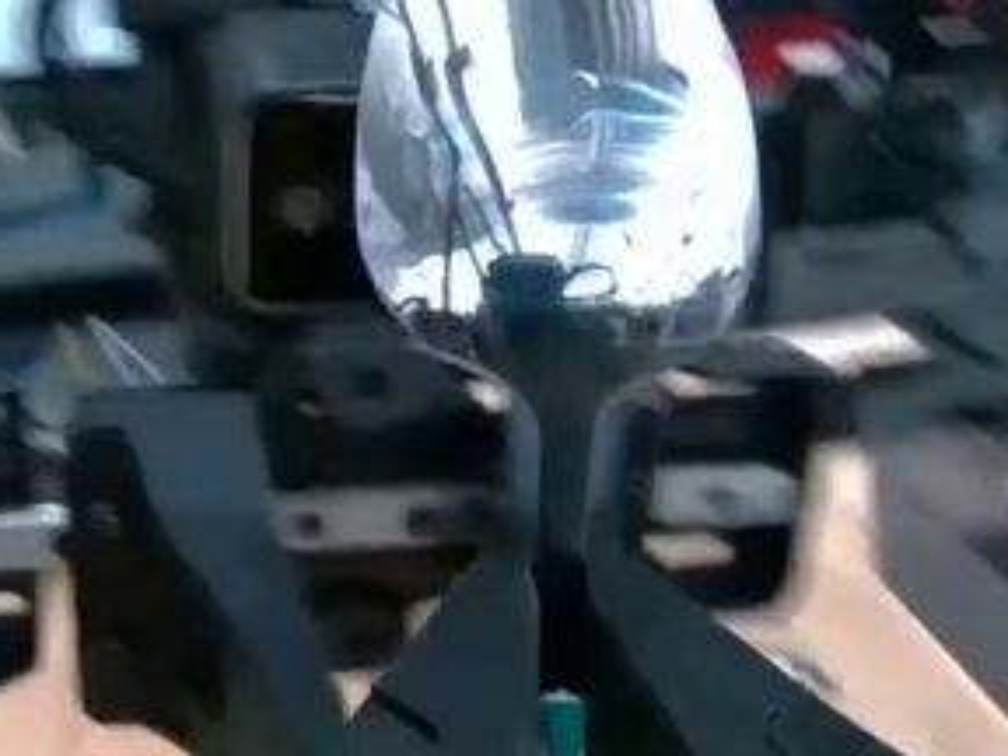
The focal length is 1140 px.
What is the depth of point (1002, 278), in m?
3.302
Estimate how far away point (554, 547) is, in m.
0.102
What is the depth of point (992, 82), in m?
2.142
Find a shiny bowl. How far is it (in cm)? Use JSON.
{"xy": [558, 110], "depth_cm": 10.9}
